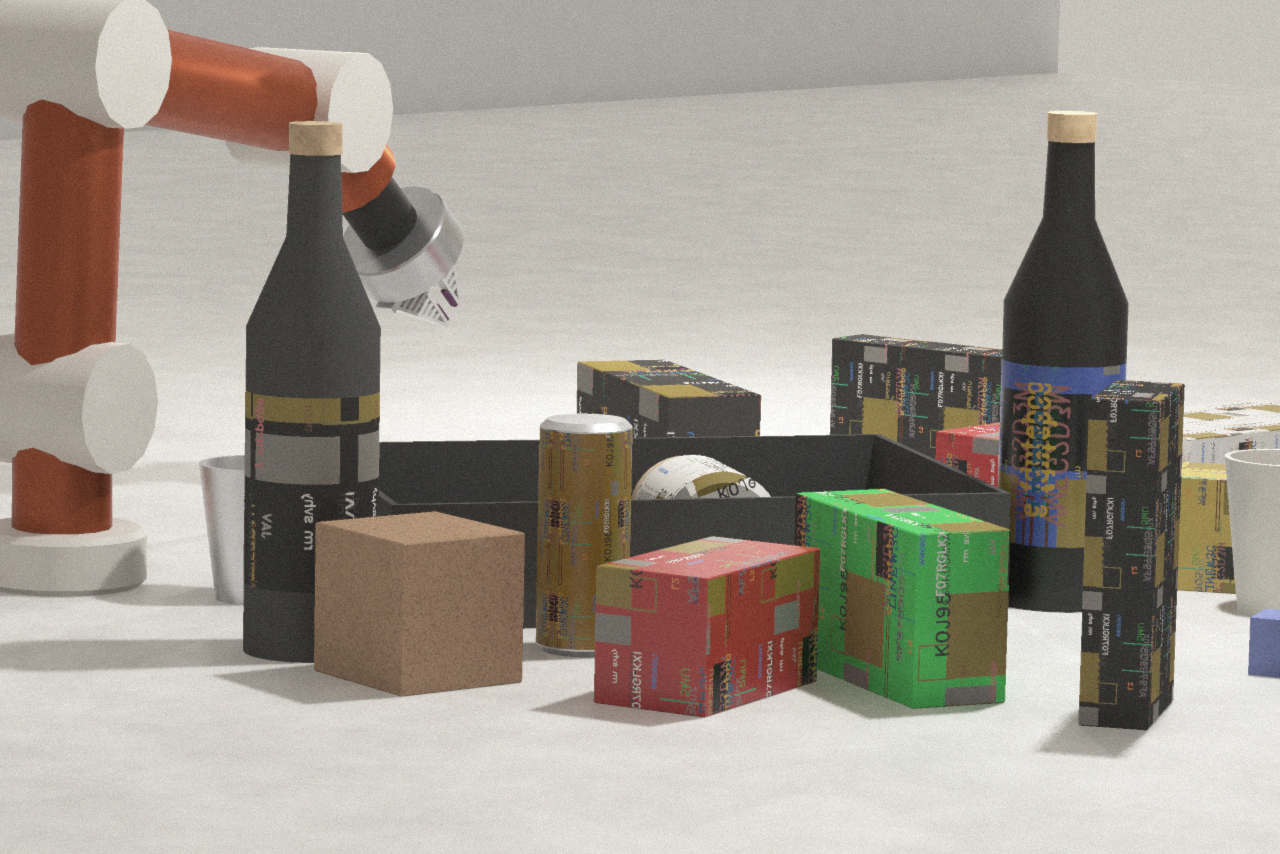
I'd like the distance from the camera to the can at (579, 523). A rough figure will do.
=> 2.7 m
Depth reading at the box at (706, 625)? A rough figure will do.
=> 2.5 m
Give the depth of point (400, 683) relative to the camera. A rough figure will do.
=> 2.6 m
